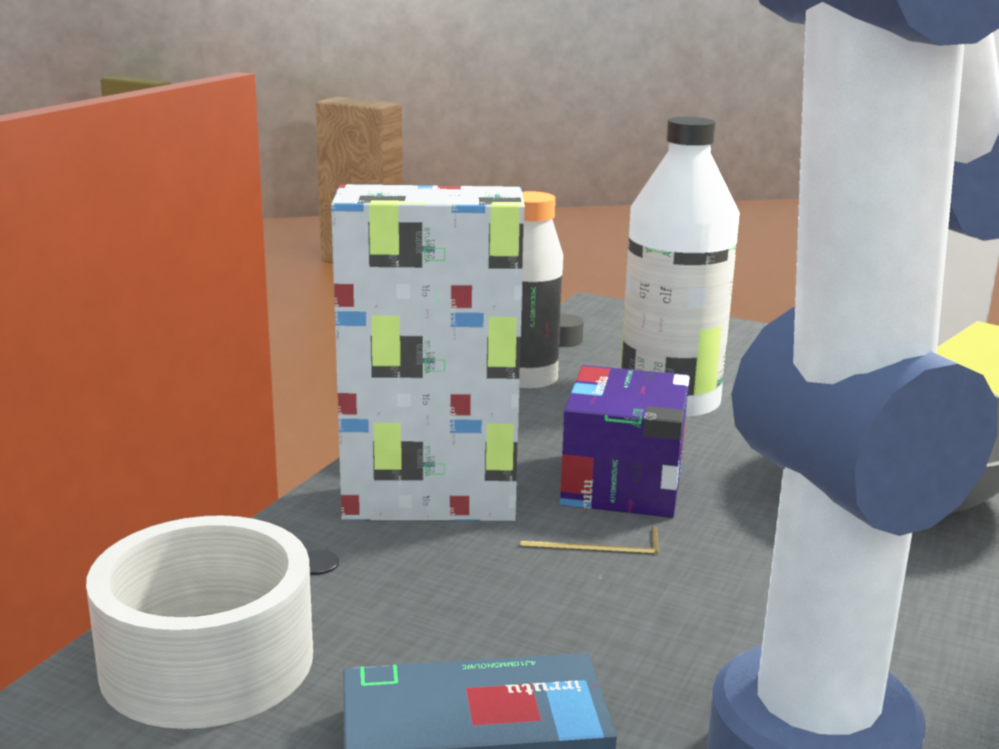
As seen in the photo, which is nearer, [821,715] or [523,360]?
[821,715]

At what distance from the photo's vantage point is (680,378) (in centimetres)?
70.0

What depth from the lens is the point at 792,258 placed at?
3375 millimetres

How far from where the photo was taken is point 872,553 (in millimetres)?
412

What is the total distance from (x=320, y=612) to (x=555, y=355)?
0.32 meters

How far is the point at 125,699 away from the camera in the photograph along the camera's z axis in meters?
0.49

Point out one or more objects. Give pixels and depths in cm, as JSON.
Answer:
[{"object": "coin", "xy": [322, 562], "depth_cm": 61.0}, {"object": "bottle", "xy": [682, 267], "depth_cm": 75.6}]

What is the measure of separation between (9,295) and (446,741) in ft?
2.02

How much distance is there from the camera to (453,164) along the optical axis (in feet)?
12.27

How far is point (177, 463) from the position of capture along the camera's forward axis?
44.71 inches

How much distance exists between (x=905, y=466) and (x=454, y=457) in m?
0.30

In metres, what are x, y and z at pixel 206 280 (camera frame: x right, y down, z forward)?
(-0.276, -0.088, 1.125)

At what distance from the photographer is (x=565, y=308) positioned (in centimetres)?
99.9

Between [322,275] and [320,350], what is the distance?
21.85 inches

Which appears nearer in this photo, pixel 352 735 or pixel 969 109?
pixel 969 109

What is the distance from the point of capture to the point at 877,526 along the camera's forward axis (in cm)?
39.2

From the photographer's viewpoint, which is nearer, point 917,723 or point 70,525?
point 917,723

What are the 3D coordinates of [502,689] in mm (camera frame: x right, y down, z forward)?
(1, 127, 483)
